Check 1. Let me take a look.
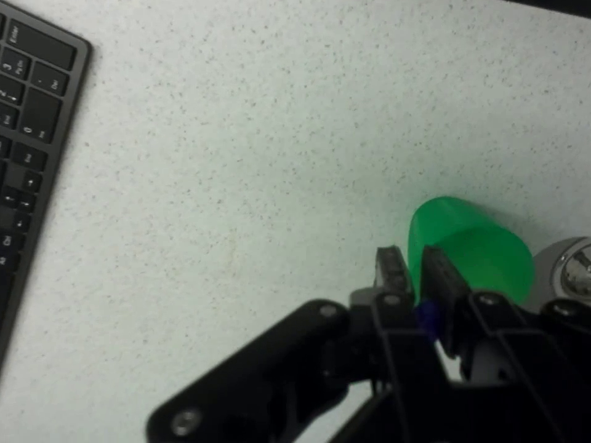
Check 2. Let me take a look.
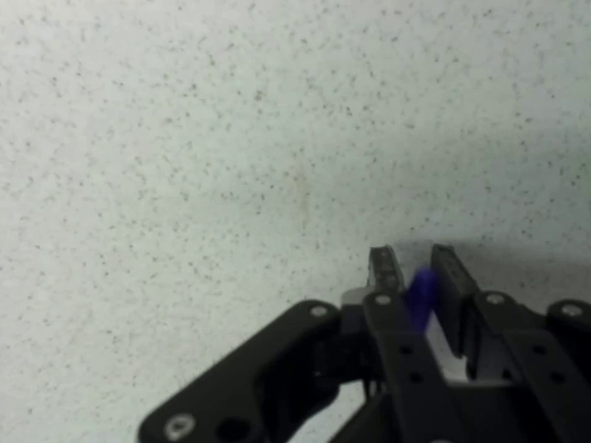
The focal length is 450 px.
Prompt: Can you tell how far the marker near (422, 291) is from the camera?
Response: 16.4 centimeters.

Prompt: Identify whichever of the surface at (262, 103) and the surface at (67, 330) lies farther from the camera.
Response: The surface at (67, 330) is deeper.

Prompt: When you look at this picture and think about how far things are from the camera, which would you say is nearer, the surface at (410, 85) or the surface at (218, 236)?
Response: The surface at (410, 85) is closest.

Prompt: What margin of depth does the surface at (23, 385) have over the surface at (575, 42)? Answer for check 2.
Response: Looks like 9.2 centimeters.

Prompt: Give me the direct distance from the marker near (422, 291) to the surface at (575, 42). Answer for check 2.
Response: It's about 10.3 centimeters.

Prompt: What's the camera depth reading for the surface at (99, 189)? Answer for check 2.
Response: Estimated at 19.3 centimeters.

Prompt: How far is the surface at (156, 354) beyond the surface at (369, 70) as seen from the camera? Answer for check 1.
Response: 11.9 centimeters farther.

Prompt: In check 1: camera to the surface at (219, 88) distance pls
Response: It's roughly 31.5 centimeters from the lens.

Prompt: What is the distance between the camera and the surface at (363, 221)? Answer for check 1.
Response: 35.2 centimeters or so.

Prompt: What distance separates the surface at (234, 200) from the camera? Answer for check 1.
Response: Roughly 35.1 centimeters.

